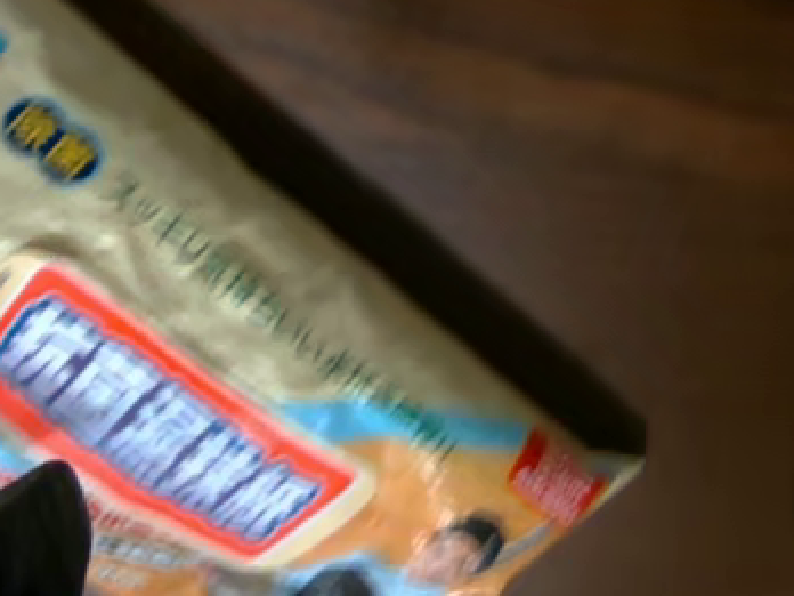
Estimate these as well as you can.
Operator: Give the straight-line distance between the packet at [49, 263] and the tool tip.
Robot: 101 mm
